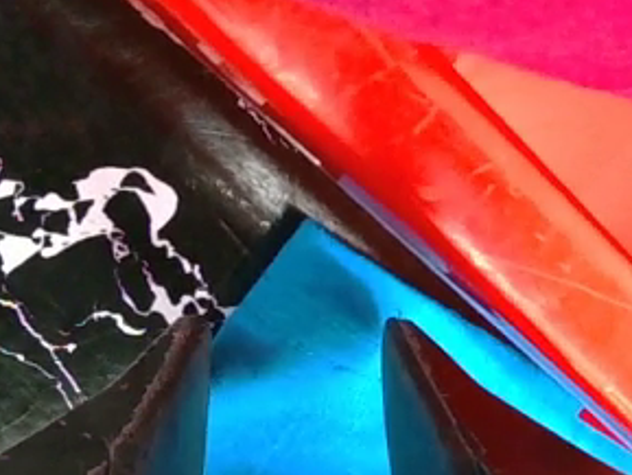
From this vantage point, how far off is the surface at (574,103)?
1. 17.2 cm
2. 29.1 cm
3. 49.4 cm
1. 17.2 cm
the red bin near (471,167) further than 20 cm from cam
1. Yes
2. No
2. No
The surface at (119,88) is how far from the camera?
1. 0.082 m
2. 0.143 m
2. 0.143 m
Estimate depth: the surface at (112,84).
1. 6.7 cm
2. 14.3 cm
2. 14.3 cm
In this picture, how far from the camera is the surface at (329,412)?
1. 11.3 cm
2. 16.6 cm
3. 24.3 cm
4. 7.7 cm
2. 16.6 cm
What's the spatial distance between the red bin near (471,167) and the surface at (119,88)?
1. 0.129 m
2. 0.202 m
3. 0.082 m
3. 0.082 m
